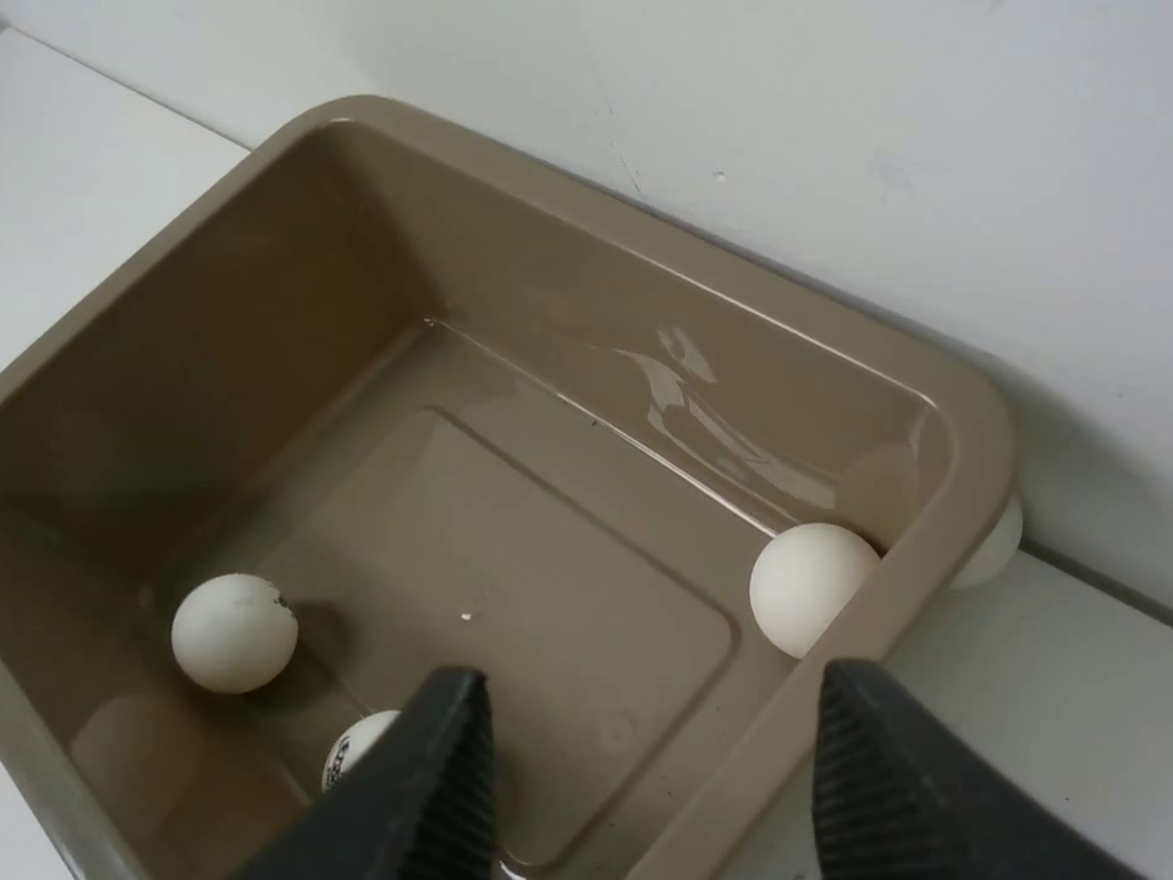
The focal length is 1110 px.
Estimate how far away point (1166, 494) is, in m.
0.274
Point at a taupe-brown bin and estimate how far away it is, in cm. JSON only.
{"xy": [429, 395], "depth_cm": 43.9}
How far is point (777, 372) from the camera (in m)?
0.304
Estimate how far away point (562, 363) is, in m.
0.403
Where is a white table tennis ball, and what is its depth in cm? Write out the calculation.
Pixel: (233, 625)
Edge pixels: (182, 668), (282, 600)
Size in the image = √((282 - 182)² + (668 - 600)²) = 121 px
Physical size ≈ 3.8 cm
Depth = focal length × physical size / size in the image = 1110 × 3.8 / 121 = 34.9 cm
